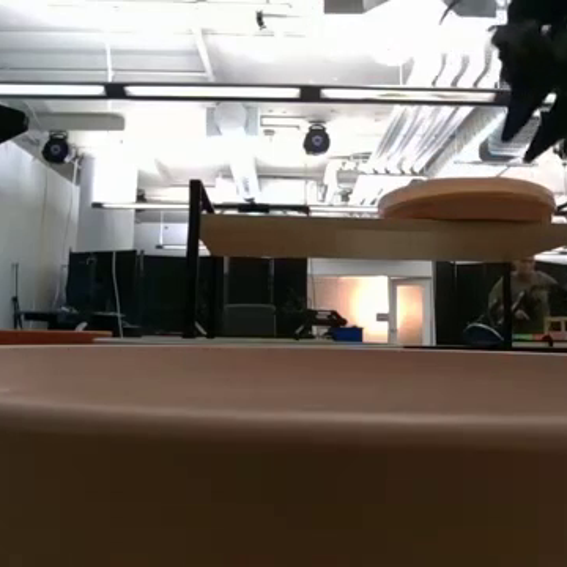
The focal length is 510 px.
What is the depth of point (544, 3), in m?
0.589
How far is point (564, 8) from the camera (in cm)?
58.4
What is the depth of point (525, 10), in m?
0.611
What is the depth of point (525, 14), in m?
0.615
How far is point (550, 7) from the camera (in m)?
0.585
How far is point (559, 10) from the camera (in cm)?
59.0
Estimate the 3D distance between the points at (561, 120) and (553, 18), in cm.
12.5
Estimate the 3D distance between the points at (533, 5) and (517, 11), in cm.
2.2
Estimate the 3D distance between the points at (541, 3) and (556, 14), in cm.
2.3
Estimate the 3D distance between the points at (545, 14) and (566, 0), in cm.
2.3
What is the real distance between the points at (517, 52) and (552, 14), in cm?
5.7
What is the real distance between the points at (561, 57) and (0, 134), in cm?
54.4
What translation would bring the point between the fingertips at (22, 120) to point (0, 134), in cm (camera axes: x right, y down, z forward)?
-1.6, 1.1, -0.1
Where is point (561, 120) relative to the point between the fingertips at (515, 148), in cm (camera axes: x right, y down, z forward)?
5.0, -3.1, -0.3
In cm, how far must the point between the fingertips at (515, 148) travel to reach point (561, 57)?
10.0
